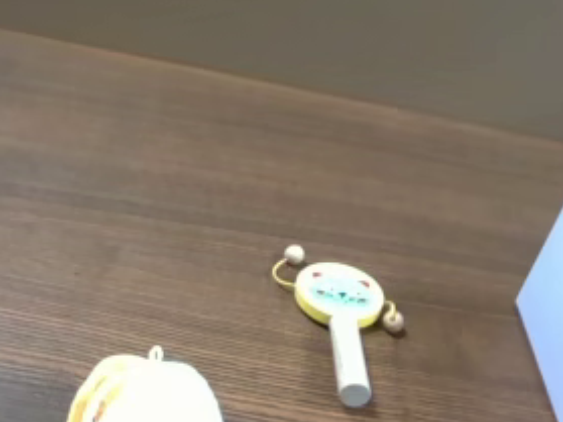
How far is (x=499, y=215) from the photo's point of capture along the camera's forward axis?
0.50 meters

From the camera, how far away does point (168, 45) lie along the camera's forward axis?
602 millimetres

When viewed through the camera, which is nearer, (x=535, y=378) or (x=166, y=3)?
(x=535, y=378)

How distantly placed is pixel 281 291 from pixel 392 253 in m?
0.09

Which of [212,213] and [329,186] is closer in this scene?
[212,213]

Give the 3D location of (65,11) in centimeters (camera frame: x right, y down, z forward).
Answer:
(-20.0, -18.4, 58.8)

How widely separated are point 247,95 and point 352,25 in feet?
0.38

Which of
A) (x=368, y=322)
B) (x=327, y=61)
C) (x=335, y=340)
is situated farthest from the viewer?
(x=327, y=61)

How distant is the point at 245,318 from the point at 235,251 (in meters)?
0.06

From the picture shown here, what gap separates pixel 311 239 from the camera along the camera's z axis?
422mm

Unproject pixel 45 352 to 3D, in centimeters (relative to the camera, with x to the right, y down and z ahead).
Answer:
(-11.0, 6.5, 30.8)

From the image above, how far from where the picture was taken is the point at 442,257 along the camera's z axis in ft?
1.43

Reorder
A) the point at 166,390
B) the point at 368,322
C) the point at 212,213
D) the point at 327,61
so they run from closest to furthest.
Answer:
1. the point at 166,390
2. the point at 368,322
3. the point at 212,213
4. the point at 327,61

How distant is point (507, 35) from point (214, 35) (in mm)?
264

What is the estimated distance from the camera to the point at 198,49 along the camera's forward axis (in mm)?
603

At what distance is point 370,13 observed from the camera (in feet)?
1.88

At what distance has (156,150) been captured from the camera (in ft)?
1.55

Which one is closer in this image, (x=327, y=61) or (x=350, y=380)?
(x=350, y=380)

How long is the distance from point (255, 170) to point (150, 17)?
209mm

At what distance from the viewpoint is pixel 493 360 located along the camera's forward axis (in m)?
0.36

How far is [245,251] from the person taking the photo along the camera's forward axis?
399mm

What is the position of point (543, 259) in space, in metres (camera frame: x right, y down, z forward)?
(0.152, 0.028, 0.386)

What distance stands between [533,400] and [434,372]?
0.05 m
